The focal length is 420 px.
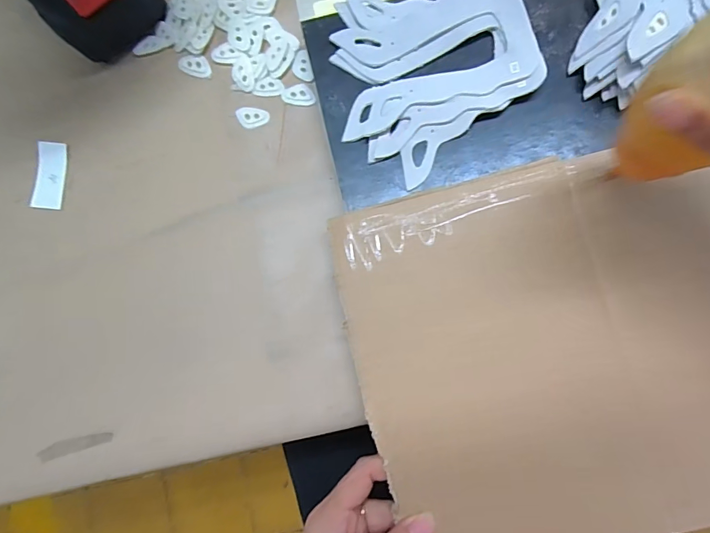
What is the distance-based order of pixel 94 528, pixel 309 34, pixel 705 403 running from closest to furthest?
1. pixel 705 403
2. pixel 309 34
3. pixel 94 528

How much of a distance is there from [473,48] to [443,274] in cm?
15.9

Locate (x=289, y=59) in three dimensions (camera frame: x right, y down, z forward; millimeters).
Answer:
(-50, -160, 330)

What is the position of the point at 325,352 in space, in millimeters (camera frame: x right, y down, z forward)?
(-20, 60, 298)

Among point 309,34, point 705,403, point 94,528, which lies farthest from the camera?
point 94,528

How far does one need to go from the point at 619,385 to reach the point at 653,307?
5.5cm

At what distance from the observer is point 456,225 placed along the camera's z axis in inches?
10.90

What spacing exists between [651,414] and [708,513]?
62mm

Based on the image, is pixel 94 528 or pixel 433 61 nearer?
pixel 433 61

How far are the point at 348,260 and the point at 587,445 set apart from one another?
19.4 cm

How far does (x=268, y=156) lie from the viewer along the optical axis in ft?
1.07

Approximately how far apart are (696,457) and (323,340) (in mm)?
246

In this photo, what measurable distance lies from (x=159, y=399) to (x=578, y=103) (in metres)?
0.36

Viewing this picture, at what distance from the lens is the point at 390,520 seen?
0.26 m

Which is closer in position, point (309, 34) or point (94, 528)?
point (309, 34)

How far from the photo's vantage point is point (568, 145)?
0.894ft

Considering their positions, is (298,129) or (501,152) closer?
(501,152)

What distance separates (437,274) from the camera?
277 mm

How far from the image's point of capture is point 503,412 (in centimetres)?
26.5

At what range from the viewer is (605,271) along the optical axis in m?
0.26

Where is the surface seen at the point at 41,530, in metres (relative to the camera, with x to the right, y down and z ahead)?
(-0.751, 0.636, 1.069)

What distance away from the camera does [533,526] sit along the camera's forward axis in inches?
9.86

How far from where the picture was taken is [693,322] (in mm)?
254
